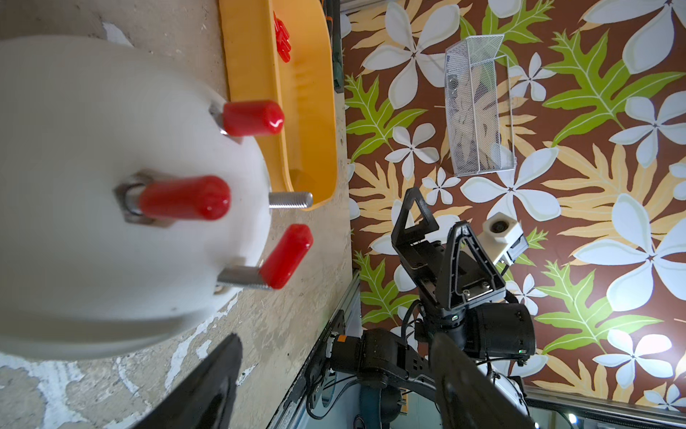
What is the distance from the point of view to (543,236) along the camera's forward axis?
2.031 feet

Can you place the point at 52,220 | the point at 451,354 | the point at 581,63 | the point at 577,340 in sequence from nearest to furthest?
the point at 52,220 → the point at 451,354 → the point at 581,63 → the point at 577,340

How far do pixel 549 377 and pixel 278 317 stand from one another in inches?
30.13

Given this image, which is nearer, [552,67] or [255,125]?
[255,125]

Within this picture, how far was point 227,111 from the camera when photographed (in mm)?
92

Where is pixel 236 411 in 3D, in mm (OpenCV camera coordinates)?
(-112, 194, 257)

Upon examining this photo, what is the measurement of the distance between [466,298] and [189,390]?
240mm

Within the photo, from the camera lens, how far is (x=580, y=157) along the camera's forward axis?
1.890ft

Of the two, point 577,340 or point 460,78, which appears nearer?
point 460,78

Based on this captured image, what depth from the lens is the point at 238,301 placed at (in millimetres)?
261

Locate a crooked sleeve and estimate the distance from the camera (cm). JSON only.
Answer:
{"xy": [286, 256], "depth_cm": 9.1}

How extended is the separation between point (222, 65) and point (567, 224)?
2.551 feet

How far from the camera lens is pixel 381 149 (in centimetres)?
71.9

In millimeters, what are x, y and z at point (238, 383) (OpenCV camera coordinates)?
(-112, 169, 261)

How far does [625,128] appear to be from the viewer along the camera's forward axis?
1.794ft

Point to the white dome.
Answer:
[89,185]

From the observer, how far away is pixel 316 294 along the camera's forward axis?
46.3 cm

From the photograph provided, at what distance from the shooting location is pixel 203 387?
0.07 meters

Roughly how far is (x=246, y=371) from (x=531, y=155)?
72.7cm
